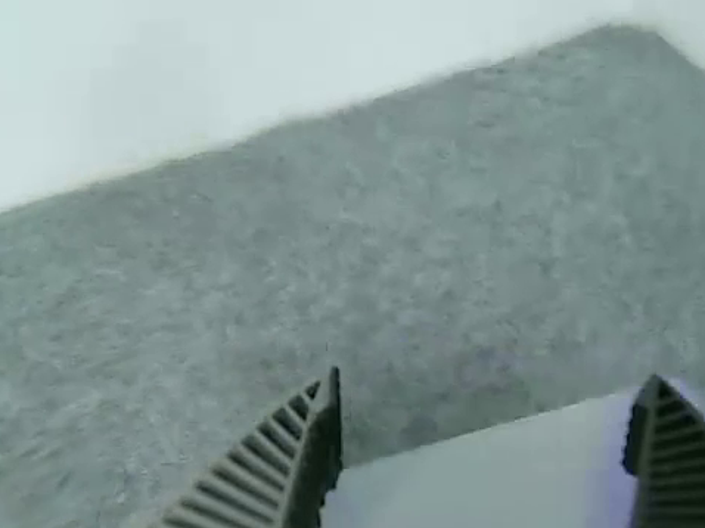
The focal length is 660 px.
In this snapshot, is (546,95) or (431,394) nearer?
(431,394)

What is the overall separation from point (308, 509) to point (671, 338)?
0.369m

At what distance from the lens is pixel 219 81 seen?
0.481 meters

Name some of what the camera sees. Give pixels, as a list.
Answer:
- pouch (500, 516)

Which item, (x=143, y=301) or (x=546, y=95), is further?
(x=546, y=95)

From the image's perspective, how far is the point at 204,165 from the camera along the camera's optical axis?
0.492m

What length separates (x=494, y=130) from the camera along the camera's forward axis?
547mm

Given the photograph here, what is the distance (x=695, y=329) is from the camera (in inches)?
16.25

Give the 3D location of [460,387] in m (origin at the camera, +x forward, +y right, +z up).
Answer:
(0.374, 0.062, -0.070)

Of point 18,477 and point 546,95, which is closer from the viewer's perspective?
point 18,477

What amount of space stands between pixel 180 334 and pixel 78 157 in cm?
15.3

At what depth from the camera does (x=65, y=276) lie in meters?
0.412

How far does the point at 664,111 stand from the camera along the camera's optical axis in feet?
1.918

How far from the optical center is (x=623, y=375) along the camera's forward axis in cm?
38.6

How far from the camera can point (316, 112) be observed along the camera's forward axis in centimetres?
54.4

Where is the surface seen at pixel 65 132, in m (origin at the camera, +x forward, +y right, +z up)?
(0.441, -0.182, 0.084)

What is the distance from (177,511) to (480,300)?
1.137ft

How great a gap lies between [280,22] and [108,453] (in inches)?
12.12
